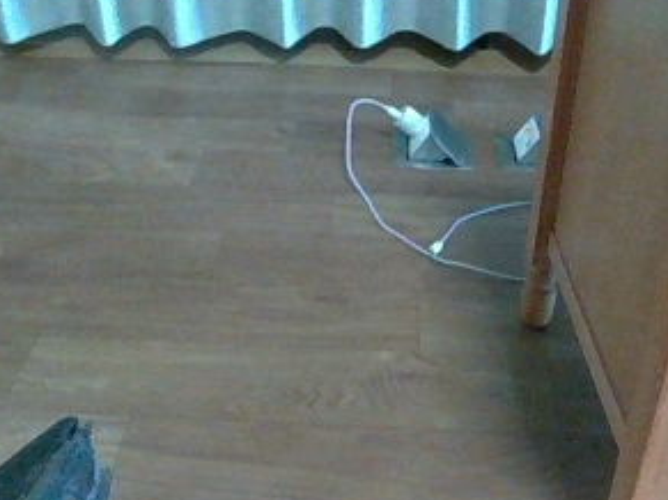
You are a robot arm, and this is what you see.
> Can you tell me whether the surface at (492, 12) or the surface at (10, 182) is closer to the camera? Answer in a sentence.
I'd say the surface at (10, 182).
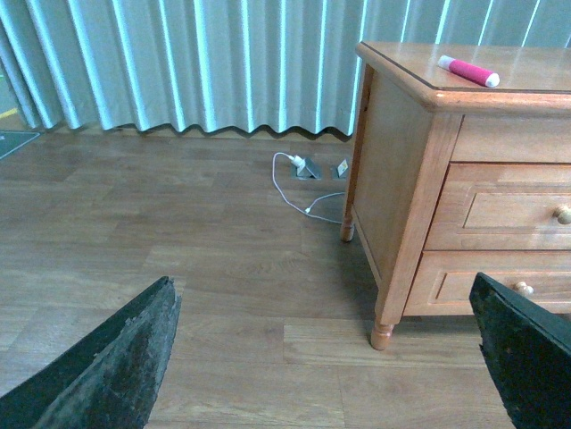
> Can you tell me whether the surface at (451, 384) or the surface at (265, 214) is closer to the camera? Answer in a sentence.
I'd say the surface at (451, 384).
